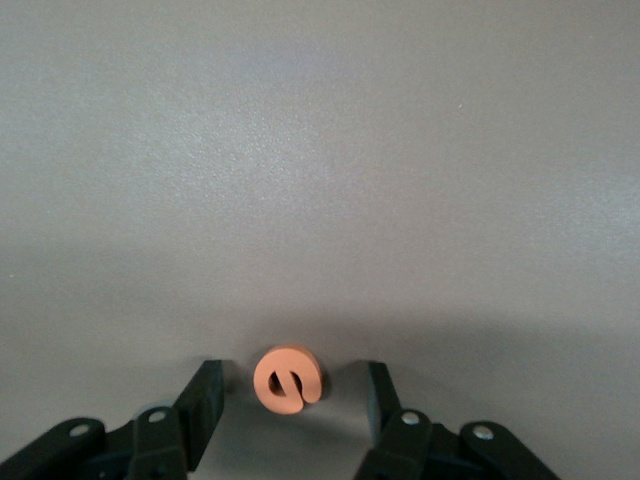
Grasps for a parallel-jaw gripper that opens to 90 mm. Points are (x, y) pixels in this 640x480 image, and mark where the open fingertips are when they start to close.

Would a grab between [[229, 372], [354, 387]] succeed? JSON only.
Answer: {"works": true}

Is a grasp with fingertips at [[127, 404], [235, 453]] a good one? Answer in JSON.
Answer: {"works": false, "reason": "misses"}

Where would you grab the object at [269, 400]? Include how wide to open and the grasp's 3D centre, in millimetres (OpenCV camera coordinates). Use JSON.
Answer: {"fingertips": [[236, 350], [347, 403]], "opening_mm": 50, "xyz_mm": [-13, 55, 156]}

